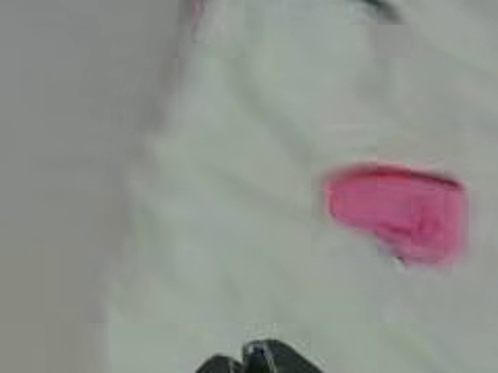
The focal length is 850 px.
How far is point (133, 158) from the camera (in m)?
0.443
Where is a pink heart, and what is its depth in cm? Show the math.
Position in the image: (397, 206)
Opposite edges: (324, 198), (466, 228)
Span in the image = √((466 − 324)² + (228 − 198)²) = 145 px
True span ≈ 6.7 cm
Distance from the camera = focal length × true span ÷ span in the image = 850 × 6.7 ÷ 145 = 39.3 cm
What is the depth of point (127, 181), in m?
0.436
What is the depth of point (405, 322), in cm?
36.2
